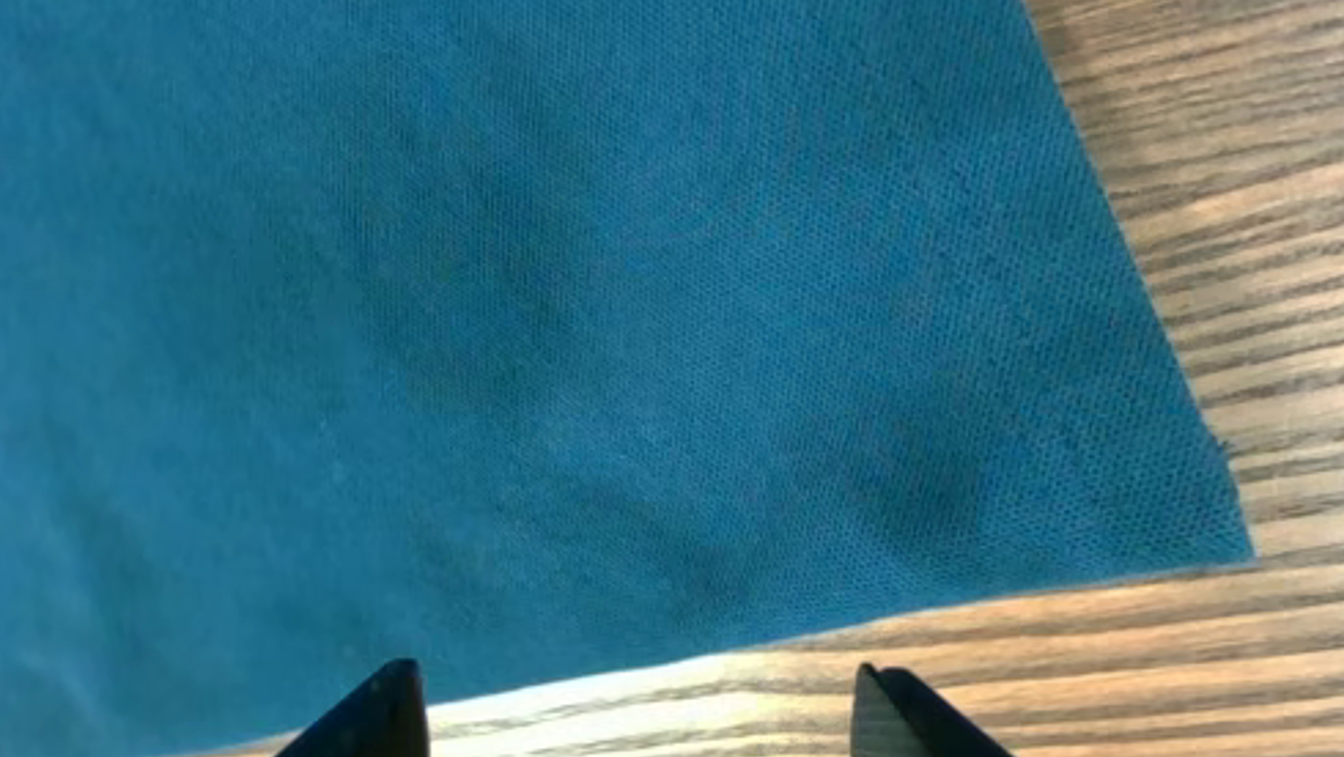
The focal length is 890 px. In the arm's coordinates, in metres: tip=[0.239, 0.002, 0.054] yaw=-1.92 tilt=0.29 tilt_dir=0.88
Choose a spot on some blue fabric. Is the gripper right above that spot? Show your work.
Blue fabric: pixel (464, 281)
Where the gripper would land: (764, 466)
Offset right in the picture ≈ -0.056 m
Offset up in the picture ≈ 0.029 m
Picture right, in the arm's axes = (cos(yaw), sin(yaw)) = (cos(-1.92), sin(-1.92)) = (-0.342, -0.940)
Picture up, in the arm's axes = (-sin(yaw), cos(yaw)) = (0.940, -0.342)
Move = offset right * picture right + offset up * picture up = -0.056 * (-0.342, -0.940) + 0.029 * (0.940, -0.342) = (0.046, 0.043) m
Goal = tip + move = (0.239, 0.002) + (0.046, 0.043) = (0.285, 0.045) m
Length of the move = sqrt(0.046^2 + 0.043^2) = 0.063 m
Lined up (within 0.02 m)? 0.063 >= 0.02, so no
